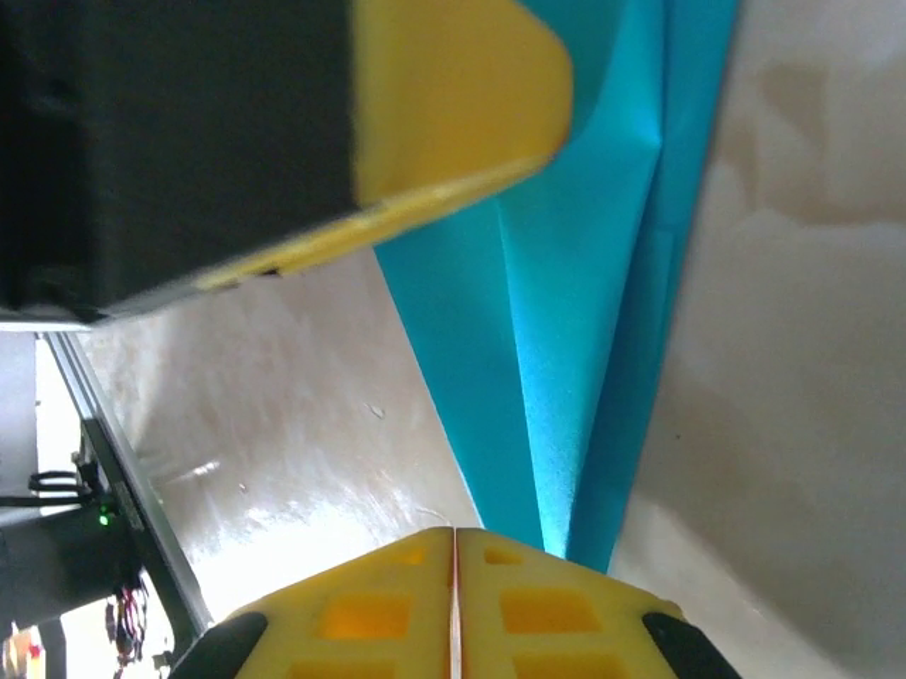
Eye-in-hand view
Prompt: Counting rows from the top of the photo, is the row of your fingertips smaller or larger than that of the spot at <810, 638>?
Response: smaller

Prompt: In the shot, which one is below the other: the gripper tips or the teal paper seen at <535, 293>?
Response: the gripper tips

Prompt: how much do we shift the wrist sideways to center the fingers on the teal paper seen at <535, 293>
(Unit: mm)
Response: right: 17 millimetres

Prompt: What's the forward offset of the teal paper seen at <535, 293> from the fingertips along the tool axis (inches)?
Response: 1.6 inches

